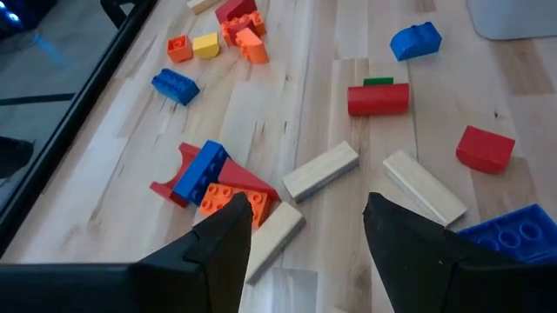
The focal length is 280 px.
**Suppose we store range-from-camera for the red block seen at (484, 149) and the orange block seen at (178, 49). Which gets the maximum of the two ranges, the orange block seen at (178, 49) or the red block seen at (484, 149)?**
the orange block

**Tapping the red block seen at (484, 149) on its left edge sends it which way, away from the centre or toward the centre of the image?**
away from the centre

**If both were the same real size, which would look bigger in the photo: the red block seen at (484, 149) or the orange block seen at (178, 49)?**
the red block

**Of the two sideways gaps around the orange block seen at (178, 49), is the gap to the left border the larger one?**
no

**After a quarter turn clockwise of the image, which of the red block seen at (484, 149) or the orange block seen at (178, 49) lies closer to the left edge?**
the red block

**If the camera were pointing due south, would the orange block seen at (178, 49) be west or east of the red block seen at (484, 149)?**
east

